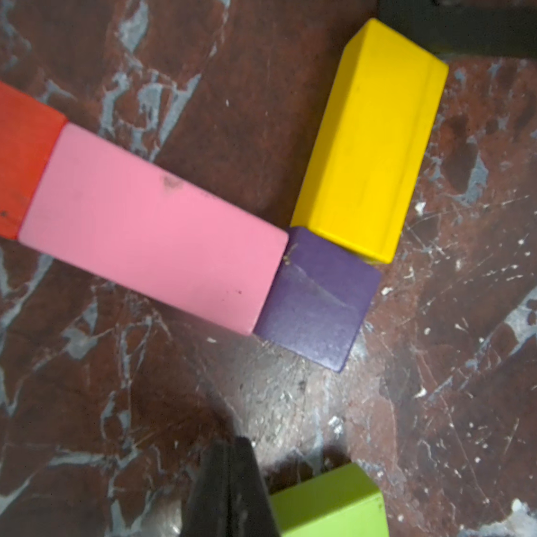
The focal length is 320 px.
fingertips to the yellow bar at (369,139), forward component along the tool axis only? Measure in centimeters.
Answer: about 3.5 centimetres
The lime green block at (334,513), left of the hand or right of it?
Answer: right
Please tell me the depth of the lime green block at (334,513) as seen from the camera. Measure in centimeters.
Answer: about 9.2 centimetres
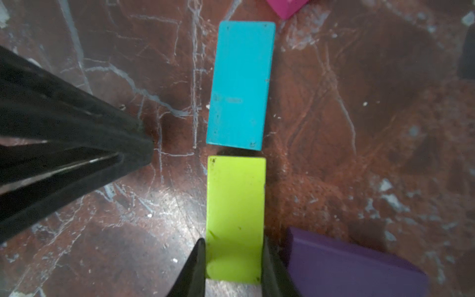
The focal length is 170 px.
fingertips to the teal block at (240,84), forward component along the tool axis only? Measure in centimeters.
Answer: about 2.7 centimetres
Please tell me the depth of the lime green block at (235,213) as seen from the camera. Measure in centimeters.
Answer: about 8.4 centimetres
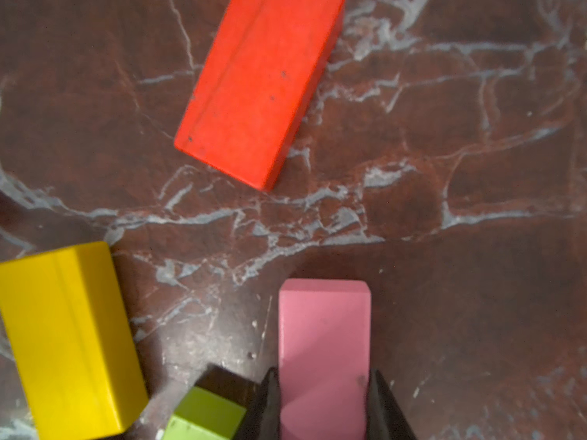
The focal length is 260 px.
fingertips to the red block at (255,87), forward component along the tool axis only? Measure in centimeters.
Answer: about 2.5 centimetres
